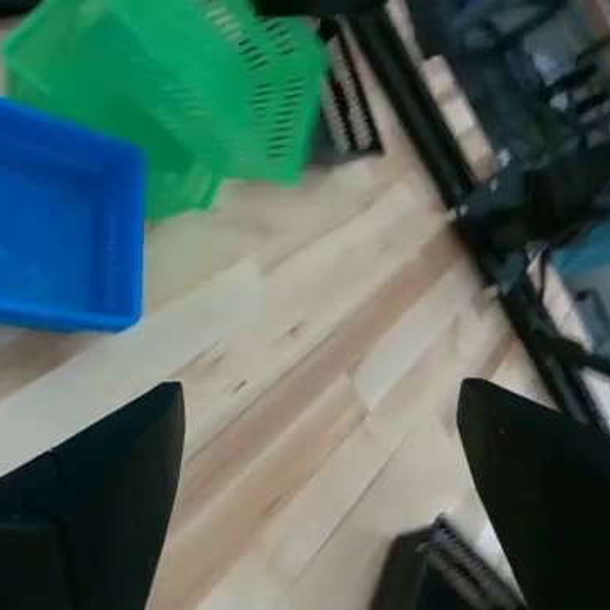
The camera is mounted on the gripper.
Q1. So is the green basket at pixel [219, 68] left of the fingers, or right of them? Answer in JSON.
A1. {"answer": "left"}

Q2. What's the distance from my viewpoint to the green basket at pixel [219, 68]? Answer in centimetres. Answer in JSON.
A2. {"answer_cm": 40.5}

